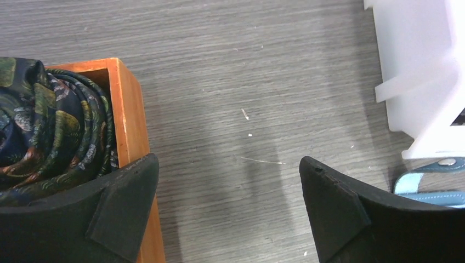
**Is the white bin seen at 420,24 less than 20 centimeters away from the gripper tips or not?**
yes

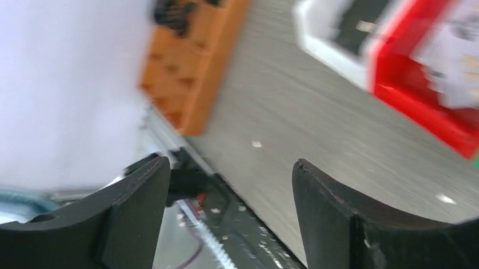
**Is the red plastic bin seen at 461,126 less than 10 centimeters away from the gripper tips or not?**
no

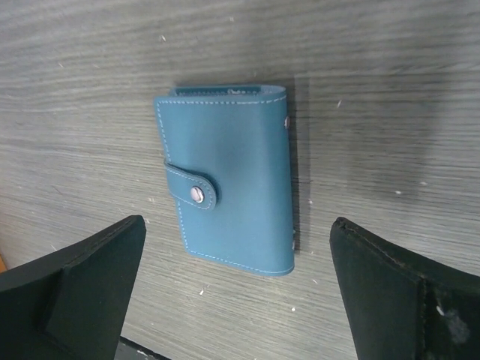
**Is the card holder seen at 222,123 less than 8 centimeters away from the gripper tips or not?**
yes

